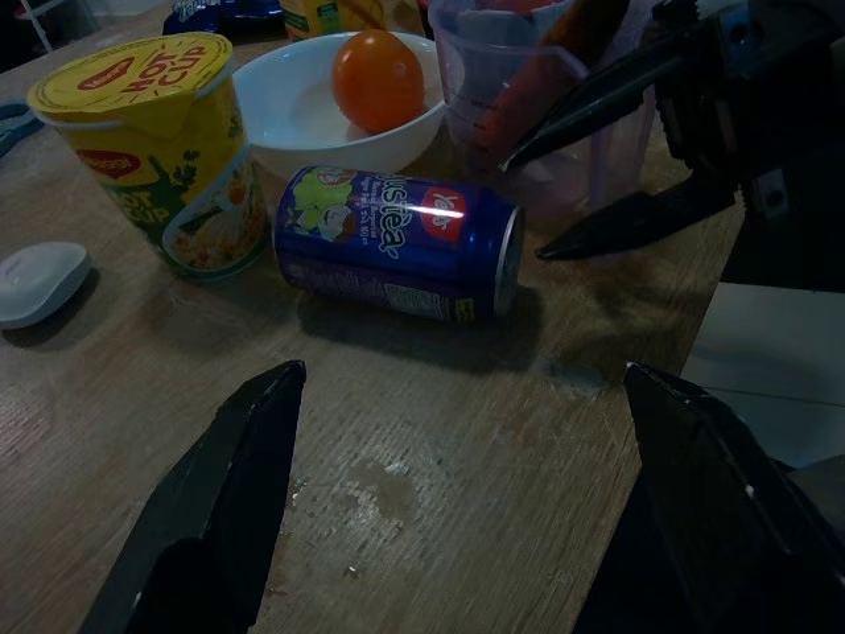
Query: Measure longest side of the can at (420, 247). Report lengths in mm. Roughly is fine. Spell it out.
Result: One hundred nineteen millimetres
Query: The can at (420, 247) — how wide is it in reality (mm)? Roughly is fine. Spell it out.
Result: Sixty-two millimetres
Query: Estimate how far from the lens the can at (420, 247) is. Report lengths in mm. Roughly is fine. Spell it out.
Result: Two hundred thirty-eight millimetres
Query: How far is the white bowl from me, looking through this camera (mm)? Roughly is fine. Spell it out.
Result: Three hundred ninety-three millimetres
